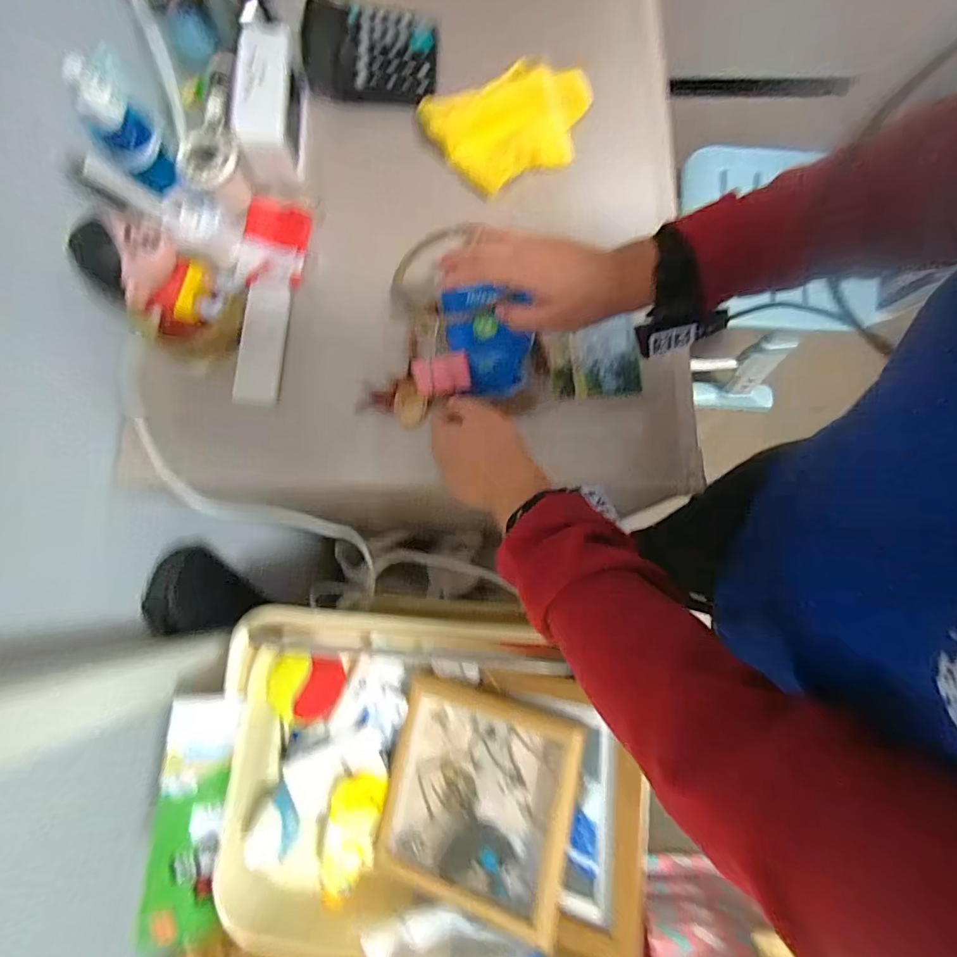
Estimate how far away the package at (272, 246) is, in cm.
50.0
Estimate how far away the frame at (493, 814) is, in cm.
44.3
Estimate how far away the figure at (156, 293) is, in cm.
44.2
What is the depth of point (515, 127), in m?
0.514
